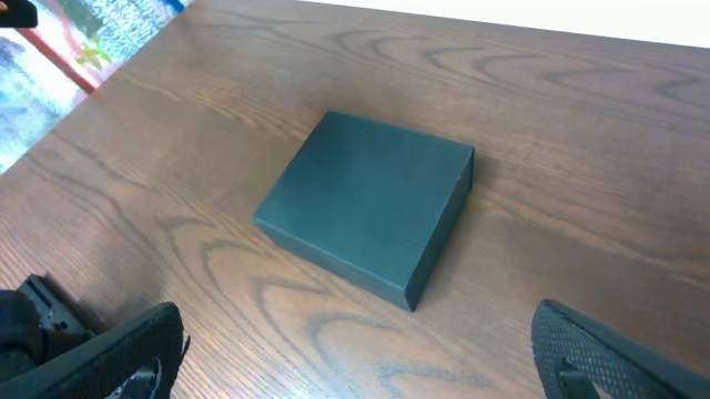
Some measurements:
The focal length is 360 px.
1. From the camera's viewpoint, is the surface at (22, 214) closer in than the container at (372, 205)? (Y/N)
N.
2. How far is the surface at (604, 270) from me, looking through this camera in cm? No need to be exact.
38 cm.
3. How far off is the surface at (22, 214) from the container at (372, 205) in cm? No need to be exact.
70 cm.
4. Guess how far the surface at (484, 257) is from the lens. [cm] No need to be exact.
42 cm.
